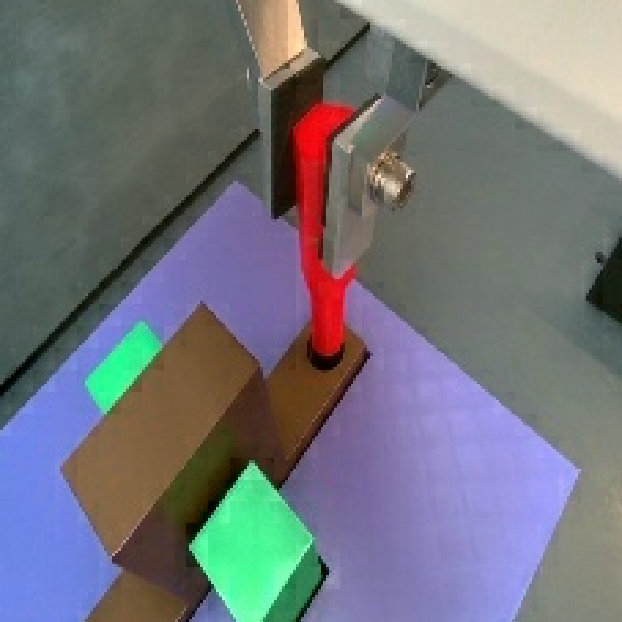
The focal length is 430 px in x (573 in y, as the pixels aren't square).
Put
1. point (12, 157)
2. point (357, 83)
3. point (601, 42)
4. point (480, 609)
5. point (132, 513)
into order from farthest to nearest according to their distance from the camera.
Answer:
point (357, 83) > point (12, 157) > point (480, 609) > point (132, 513) > point (601, 42)

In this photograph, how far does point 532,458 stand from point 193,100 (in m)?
0.313

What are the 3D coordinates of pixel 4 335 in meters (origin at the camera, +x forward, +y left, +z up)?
(0.293, 0.220, -0.013)

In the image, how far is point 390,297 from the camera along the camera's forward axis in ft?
1.005

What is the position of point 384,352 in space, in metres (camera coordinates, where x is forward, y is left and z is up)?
(0.228, -0.038, -0.016)

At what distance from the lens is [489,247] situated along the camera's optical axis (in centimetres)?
31.8

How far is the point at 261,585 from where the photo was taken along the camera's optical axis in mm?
136

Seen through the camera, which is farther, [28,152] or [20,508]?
[28,152]

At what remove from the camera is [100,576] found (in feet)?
0.619

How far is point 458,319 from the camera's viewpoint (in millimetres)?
296

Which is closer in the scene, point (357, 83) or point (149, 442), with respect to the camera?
point (149, 442)

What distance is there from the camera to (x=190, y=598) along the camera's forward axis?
6.75 inches

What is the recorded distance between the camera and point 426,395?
216 millimetres

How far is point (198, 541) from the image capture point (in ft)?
0.464

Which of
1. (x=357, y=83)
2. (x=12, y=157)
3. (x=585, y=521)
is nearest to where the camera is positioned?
(x=585, y=521)

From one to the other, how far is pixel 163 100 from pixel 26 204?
0.120 meters

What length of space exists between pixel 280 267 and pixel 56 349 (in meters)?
0.185

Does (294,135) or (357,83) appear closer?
(294,135)

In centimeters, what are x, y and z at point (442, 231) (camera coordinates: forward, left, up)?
(32.8, -9.9, 4.5)

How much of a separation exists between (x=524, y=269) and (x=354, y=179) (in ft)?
0.783

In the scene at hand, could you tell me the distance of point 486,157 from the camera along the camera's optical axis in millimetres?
357

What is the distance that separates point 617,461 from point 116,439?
26.4 centimetres

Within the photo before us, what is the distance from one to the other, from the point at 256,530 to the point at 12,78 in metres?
0.302
